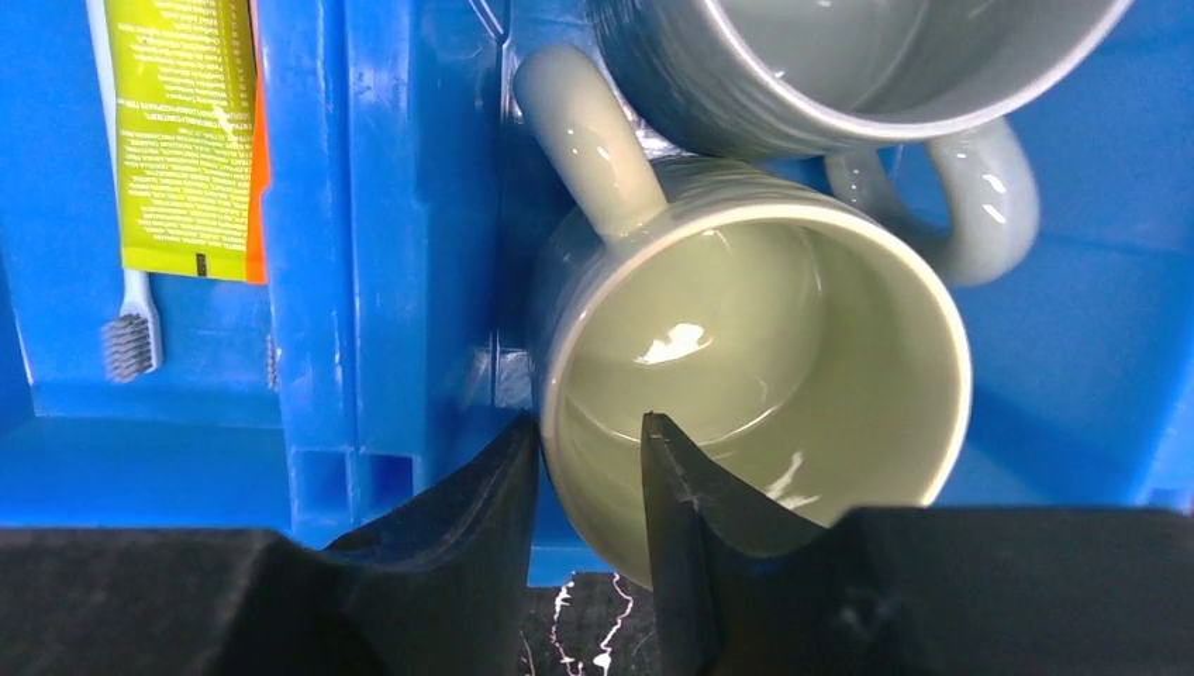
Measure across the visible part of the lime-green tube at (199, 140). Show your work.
Actual size: about 3.5 cm
Opposite edges: (117, 140), (251, 140)
Size in the image = 251 - 117 = 134 px
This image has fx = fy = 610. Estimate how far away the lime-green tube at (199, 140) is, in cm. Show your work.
Distance from the camera = focal length * actual size / size in the image = 610 * 3.5 / 134 = 15.9 cm
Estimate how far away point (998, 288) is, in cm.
14.4
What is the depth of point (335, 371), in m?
0.09
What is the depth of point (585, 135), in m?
0.11
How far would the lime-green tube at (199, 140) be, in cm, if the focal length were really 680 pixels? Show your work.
Distance from the camera = focal length * actual size / size in the image = 680 * 3.5 / 134 = 17.8 cm
